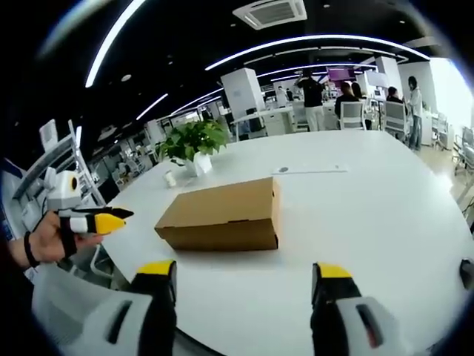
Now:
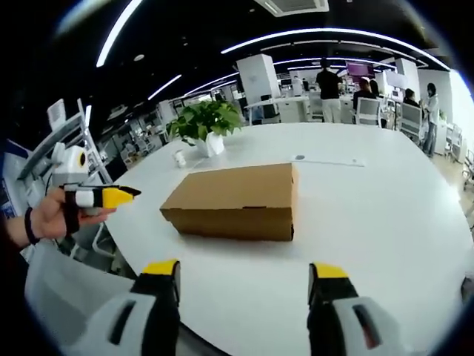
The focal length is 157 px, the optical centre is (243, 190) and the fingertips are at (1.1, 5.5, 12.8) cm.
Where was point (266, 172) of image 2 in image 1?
[249, 188]
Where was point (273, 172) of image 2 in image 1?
[256, 187]
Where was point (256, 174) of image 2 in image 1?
[240, 190]
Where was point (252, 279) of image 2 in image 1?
[243, 287]
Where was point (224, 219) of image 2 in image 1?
[214, 233]
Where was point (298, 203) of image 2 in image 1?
[281, 214]
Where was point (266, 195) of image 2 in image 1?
[250, 209]
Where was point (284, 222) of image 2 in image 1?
[268, 232]
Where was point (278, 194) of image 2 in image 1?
[260, 207]
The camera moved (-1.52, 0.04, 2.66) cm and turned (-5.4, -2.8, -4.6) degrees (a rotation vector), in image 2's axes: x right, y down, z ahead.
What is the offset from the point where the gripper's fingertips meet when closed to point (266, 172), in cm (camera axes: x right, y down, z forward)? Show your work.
Match in image 1: (249, 188)
Lens distortion: small
With the camera's turn undone = (249, 188) rotated by (5.4, 2.8, 4.6) degrees = (257, 174)
Parallax in x = 257 − 266 = -9 px, too small to triangulate
Depth by eye ≈ 33.5 cm
Right of the camera ≈ 5.0 cm
Down from the camera ≈ -4.0 cm
Offset = (right, down, depth) − fingertips = (5.0, -4.0, 33.5) − (1.1, 5.5, 12.8) = (3.9, -9.5, 20.7) cm
Is that point where the fingertips would close? no
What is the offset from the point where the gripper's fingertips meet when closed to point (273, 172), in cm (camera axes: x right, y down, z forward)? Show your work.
Match in image 1: (256, 187)
Lens distortion: small
With the camera's turn undone = (256, 187) rotated by (5.4, 2.8, 4.6) degrees = (265, 173)
Parallax in x = 265 − 273 = -8 px, too small to triangulate
Depth by eye ≈ 32.8 cm
Right of the camera ≈ 6.4 cm
Down from the camera ≈ -3.9 cm
Offset = (right, down, depth) − fingertips = (6.4, -3.9, 32.8) − (1.1, 5.5, 12.8) = (5.3, -9.4, 20.0) cm
Is that point where the fingertips would close? no
